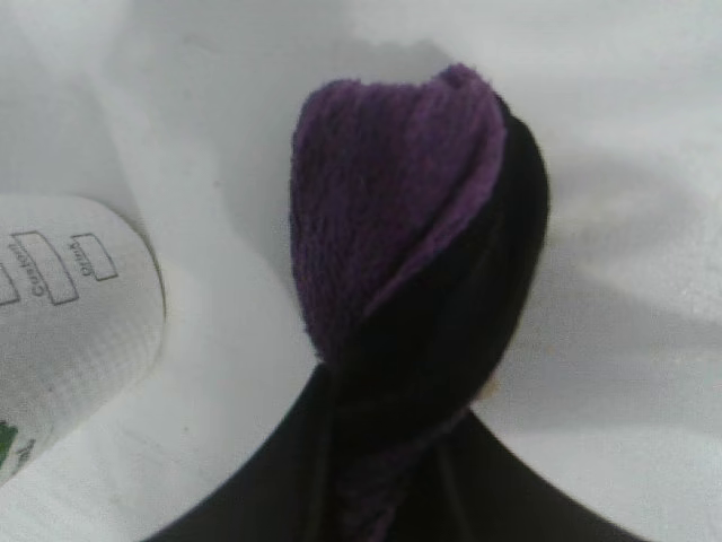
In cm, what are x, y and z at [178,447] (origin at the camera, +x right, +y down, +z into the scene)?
(-5.0, 5.1, 15.7)

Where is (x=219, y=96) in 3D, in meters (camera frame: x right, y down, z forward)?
(-0.034, -0.038, 0.136)

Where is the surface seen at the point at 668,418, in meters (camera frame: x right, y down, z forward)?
(0.062, 0.033, 0.119)

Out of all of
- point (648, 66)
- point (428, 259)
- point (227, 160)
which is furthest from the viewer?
point (227, 160)

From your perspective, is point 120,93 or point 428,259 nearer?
point 428,259

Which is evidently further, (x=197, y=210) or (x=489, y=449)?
(x=197, y=210)

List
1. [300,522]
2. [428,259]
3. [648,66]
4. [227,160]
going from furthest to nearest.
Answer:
[227,160] → [648,66] → [428,259] → [300,522]

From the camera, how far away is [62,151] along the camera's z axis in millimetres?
151

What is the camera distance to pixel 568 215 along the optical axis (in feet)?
0.387

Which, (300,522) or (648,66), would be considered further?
(648,66)

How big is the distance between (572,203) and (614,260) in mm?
14

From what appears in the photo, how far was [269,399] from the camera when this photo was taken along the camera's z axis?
0.479 feet

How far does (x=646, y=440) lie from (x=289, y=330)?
8.2cm

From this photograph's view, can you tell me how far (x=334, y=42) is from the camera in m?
0.126

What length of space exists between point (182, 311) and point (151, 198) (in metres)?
0.030

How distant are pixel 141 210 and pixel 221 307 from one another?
0.105 feet

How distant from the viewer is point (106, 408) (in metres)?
0.162

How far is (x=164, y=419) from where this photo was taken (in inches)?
6.17

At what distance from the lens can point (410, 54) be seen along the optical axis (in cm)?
12.2

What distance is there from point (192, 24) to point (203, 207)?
0.042 m

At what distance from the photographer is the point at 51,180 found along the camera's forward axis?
0.504 feet

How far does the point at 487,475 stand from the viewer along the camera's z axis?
0.077 meters
